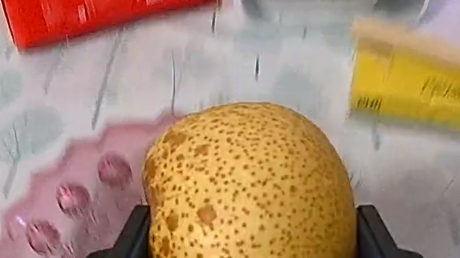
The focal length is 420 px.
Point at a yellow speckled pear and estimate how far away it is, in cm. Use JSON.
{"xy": [254, 226], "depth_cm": 9.2}
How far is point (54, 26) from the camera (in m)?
0.506
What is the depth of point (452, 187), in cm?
35.6
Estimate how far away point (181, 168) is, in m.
0.103
